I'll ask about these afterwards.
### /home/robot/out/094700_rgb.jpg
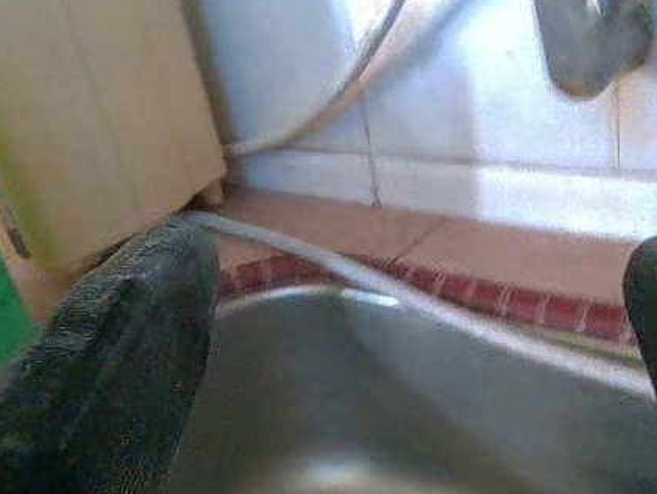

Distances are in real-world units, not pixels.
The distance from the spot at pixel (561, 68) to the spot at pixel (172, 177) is 0.273 metres.
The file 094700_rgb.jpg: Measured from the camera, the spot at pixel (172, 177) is 0.426 metres away.
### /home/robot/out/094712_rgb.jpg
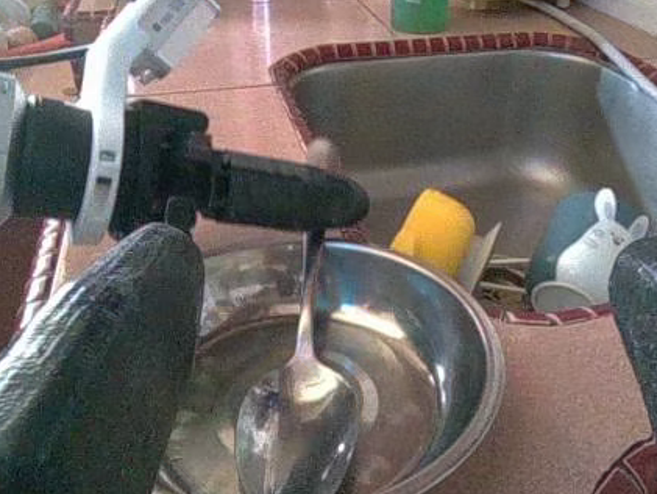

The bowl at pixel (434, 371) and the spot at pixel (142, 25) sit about 0.176 metres from each other.
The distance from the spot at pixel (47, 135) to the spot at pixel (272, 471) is 0.144 metres.
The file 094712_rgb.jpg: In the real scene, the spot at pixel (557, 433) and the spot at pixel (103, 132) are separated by 0.198 metres, point to point.
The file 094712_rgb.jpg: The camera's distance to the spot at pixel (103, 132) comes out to 0.234 metres.
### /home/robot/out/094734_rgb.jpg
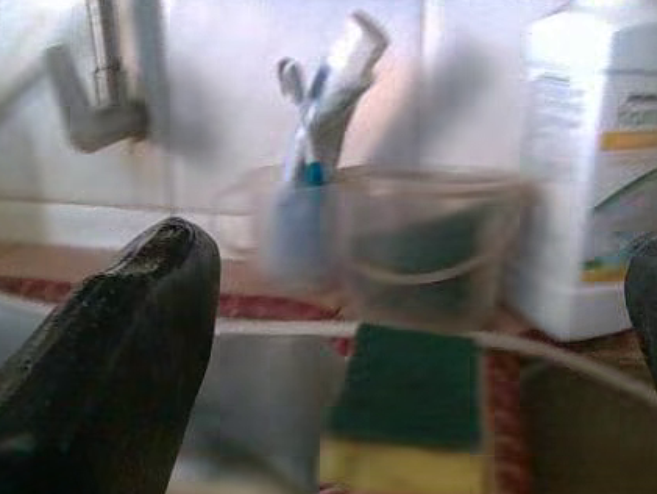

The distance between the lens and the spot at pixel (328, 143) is 0.395 metres.
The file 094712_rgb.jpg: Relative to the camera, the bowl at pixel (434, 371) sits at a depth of 0.243 metres.
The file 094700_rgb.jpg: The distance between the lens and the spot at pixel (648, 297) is 0.090 metres.
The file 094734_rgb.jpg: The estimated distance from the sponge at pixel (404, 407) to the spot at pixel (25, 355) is 0.231 metres.
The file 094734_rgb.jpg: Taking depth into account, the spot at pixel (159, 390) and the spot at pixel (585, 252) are 0.321 metres apart.
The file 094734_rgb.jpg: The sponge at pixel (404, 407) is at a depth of 0.279 metres.
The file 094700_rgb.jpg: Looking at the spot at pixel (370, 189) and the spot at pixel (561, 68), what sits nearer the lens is the spot at pixel (561, 68).
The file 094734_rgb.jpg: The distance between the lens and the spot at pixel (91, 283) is 0.077 metres.
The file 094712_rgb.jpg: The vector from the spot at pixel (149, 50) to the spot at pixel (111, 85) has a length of 0.022 metres.
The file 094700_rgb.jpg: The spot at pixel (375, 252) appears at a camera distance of 0.369 metres.
